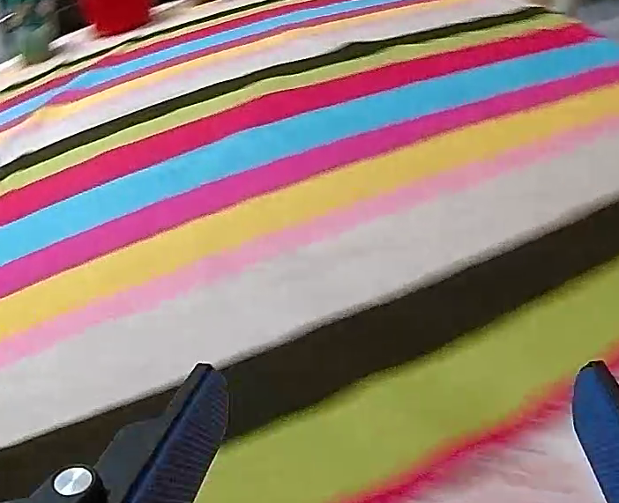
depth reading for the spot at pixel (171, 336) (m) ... 0.260
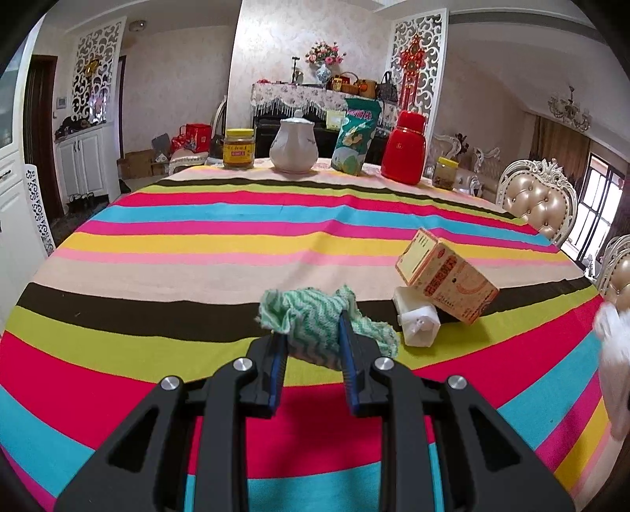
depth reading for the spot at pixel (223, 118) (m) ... 2.156
